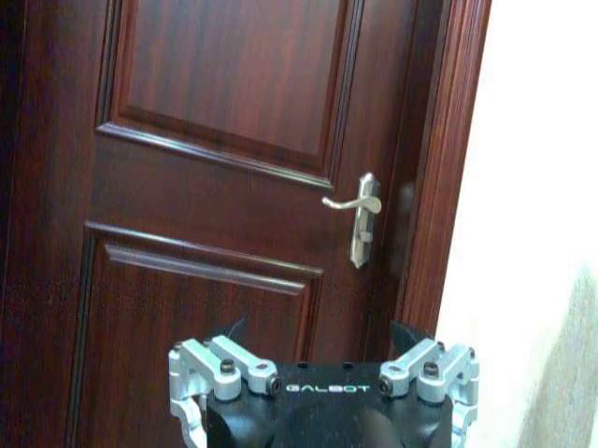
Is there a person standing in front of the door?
No, nobody is.
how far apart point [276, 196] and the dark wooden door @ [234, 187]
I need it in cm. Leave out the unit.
8.3
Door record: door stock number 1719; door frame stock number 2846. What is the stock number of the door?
The door's stock number is 1719.
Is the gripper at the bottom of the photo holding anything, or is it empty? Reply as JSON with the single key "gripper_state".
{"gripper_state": "empty"}
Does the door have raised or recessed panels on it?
Yes, the door has framed panels on its surface.
